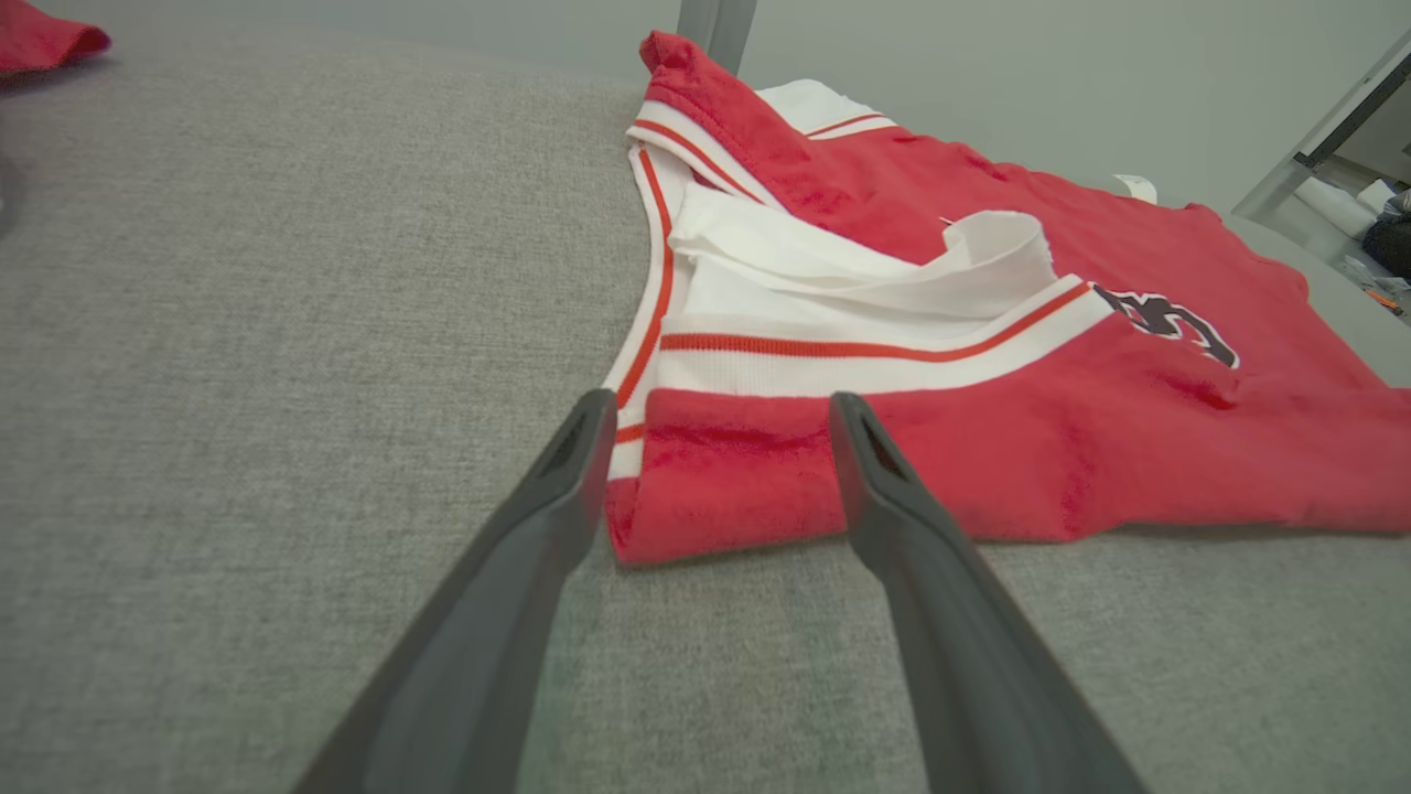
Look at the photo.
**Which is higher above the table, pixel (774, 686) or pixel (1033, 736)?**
Pixel (1033, 736).

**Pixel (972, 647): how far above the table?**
5.9 centimetres.

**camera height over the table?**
11.6 centimetres.

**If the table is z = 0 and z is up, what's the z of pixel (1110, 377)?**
1.6 centimetres.

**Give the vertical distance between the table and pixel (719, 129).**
1.8 centimetres.

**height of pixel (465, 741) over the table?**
4.6 centimetres.

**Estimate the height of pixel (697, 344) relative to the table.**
2.4 centimetres.

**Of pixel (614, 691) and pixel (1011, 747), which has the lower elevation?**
Pixel (614, 691).

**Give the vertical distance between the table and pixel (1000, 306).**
2.2 centimetres.

